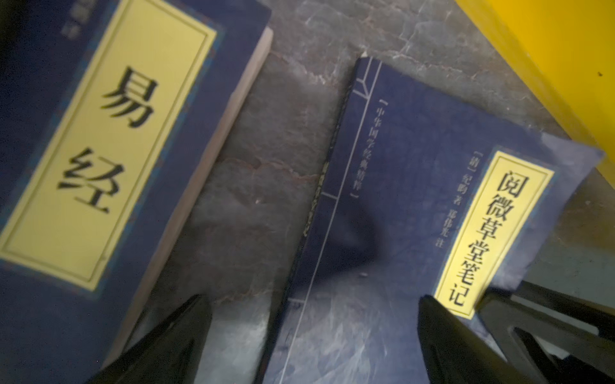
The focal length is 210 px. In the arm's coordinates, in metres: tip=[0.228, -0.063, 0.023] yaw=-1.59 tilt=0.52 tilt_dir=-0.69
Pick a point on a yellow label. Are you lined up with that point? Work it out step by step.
Yellow label: at (61, 234)
Going straight down, the gripper lands at: (301, 294)
Offset right in the picture ≈ -0.084 m
Offset up in the picture ≈ 0.038 m
Picture right, in the arm's axes = (cos(yaw), sin(yaw)) = (cos(-1.59), sin(-1.59)) = (-0.019, -1.000)
Picture up, in the arm's axes = (-sin(yaw), cos(yaw)) = (1.000, -0.019)
Move = offset right * picture right + offset up * picture up = -0.084 * (-0.019, -1.000) + 0.038 * (1.000, -0.019) = (0.040, 0.083) m
Goal = tip + move = (0.228, -0.063) + (0.040, 0.083) = (0.268, 0.020) m
Distance to move = sqrt(0.040^2 + 0.083^2) = 0.092 m
Lined up (within 0.02 m)? 0.092 >= 0.02, so no
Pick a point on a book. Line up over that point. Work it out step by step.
Book: at (127, 80)
Going straight down, the gripper lands at: (301, 294)
Offset right in the picture ≈ -0.063 m
Offset up in the picture ≈ 0.085 m
Picture right, in the arm's axes = (cos(yaw), sin(yaw)) = (cos(-1.59), sin(-1.59)) = (-0.019, -1.000)
Picture up, in the arm's axes = (-sin(yaw), cos(yaw)) = (1.000, -0.019)
Move = offset right * picture right + offset up * picture up = -0.063 * (-0.019, -1.000) + 0.085 * (1.000, -0.019) = (0.086, 0.061) m
Goal = tip + move = (0.228, -0.063) + (0.086, 0.061) = (0.314, -0.002) m
Distance to move = sqrt(0.086^2 + 0.061^2) = 0.105 m
Lined up to begin with (within 0.02 m)? 0.105 >= 0.02, so no
